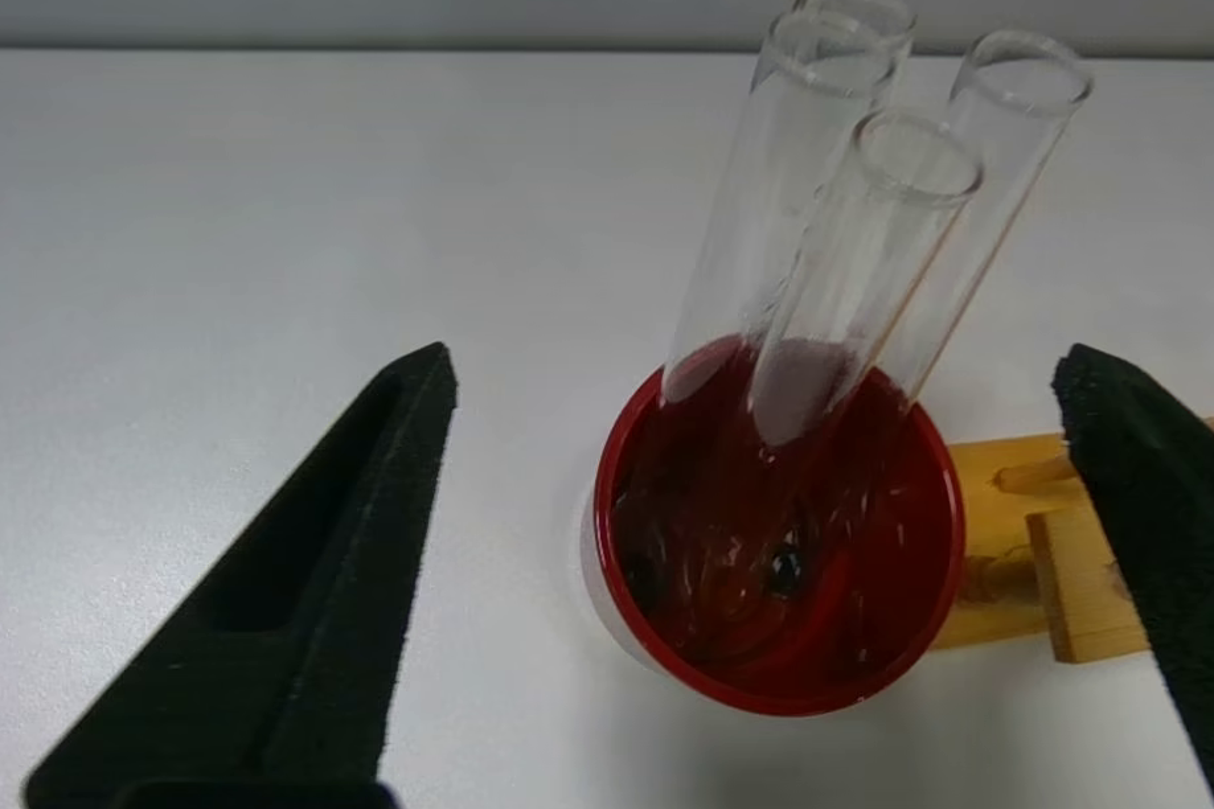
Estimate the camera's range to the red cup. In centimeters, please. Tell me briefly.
Somewhere near 20.1 cm.
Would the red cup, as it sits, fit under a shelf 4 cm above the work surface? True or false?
false
